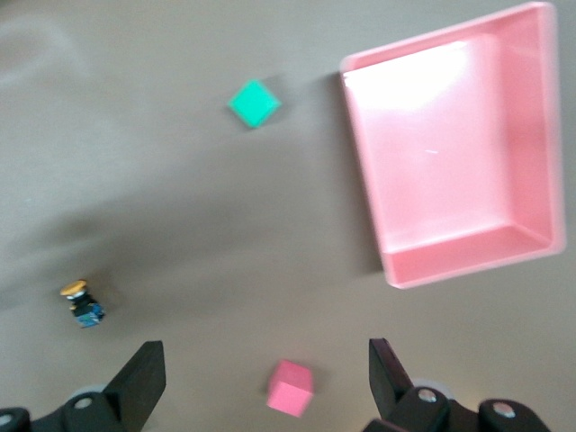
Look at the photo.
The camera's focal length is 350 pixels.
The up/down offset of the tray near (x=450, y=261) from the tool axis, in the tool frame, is 48 mm down.
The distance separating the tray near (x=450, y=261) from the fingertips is 438 mm.
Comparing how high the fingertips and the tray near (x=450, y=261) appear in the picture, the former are lower.
